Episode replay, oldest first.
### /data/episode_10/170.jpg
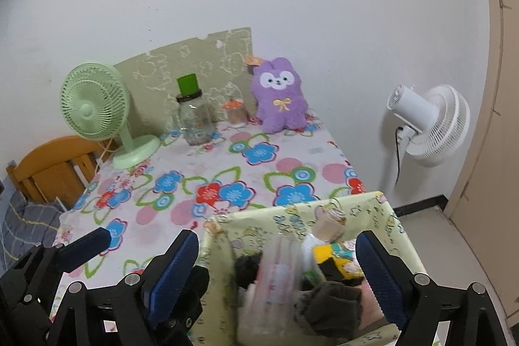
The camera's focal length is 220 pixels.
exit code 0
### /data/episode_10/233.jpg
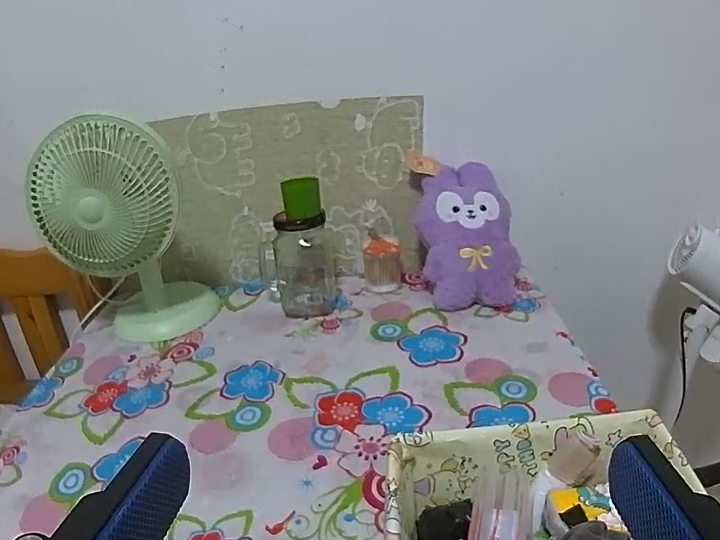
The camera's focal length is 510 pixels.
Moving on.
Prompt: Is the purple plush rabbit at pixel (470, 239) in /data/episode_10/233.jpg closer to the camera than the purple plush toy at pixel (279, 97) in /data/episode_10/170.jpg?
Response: no

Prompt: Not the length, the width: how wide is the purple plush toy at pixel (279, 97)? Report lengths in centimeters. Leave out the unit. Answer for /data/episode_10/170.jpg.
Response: 12.6

